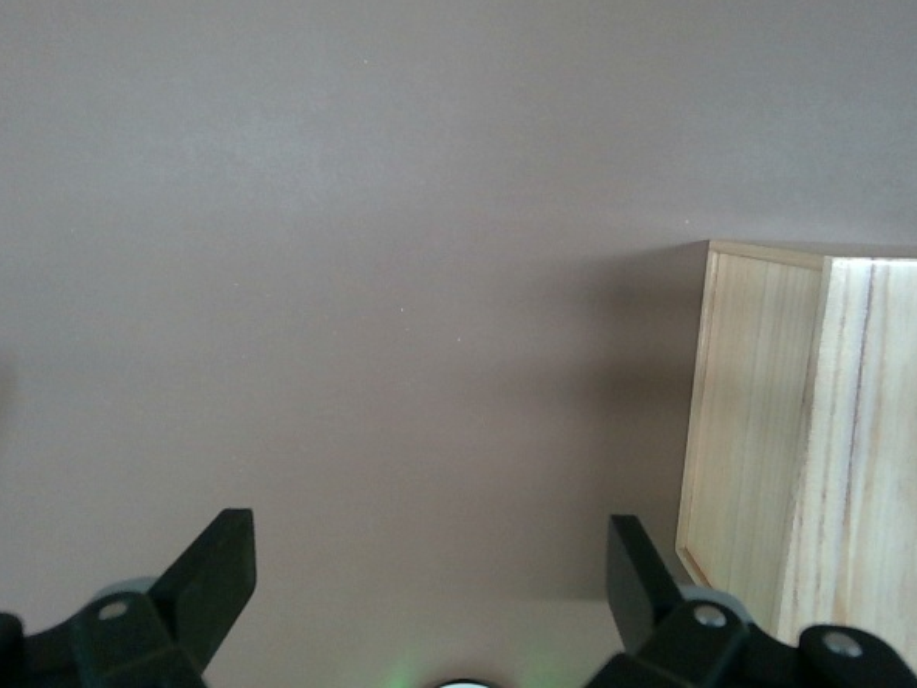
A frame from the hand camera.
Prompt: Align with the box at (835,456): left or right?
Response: right

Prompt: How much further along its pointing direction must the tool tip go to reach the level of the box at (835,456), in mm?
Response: 258 millimetres

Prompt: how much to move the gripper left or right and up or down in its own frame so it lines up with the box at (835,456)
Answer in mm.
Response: right by 271 millimetres / down by 56 millimetres

